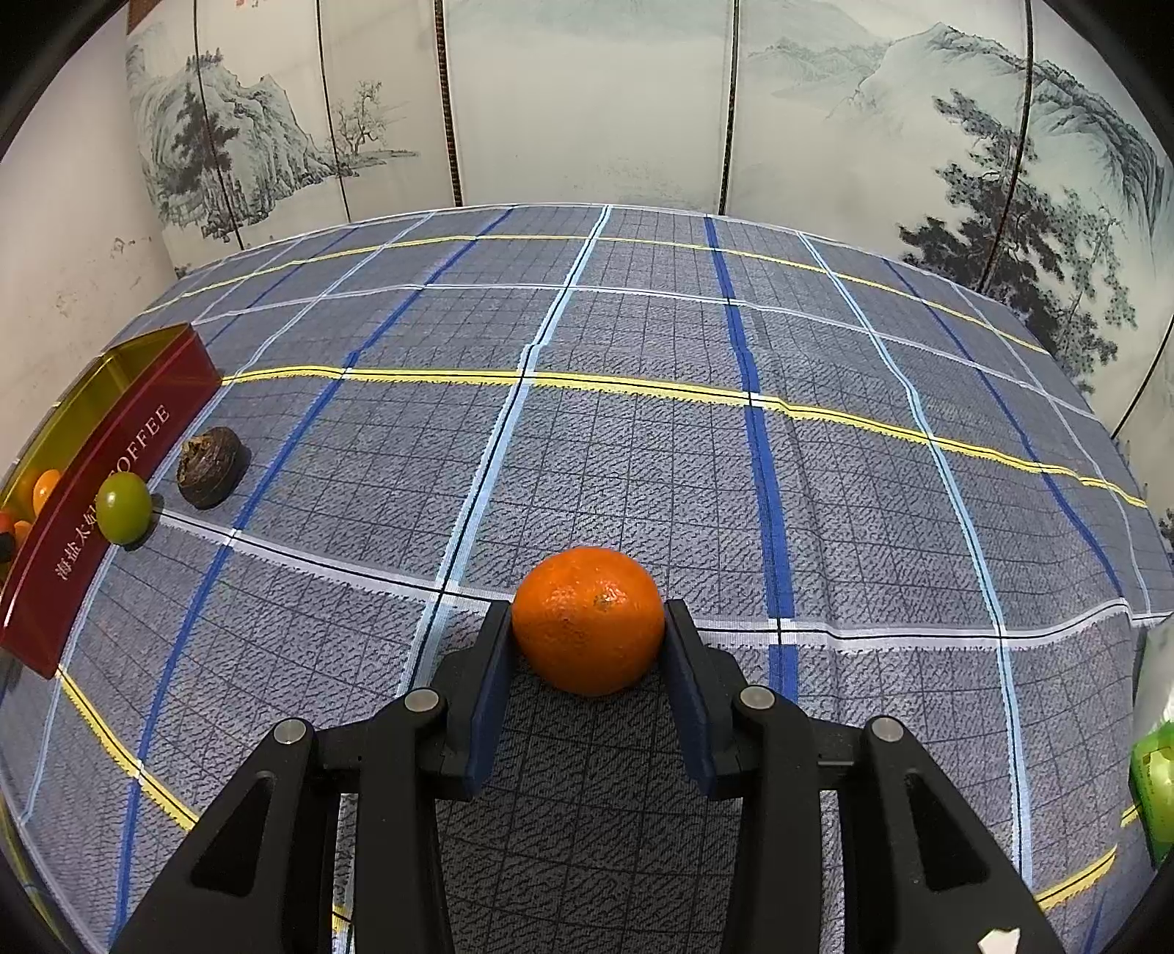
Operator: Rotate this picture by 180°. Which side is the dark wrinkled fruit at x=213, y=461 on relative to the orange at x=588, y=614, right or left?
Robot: right
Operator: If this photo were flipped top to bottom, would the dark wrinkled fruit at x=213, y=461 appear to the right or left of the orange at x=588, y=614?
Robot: left
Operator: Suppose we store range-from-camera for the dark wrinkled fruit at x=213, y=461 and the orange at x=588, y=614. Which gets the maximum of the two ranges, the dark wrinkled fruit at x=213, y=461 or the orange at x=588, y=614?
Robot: the dark wrinkled fruit
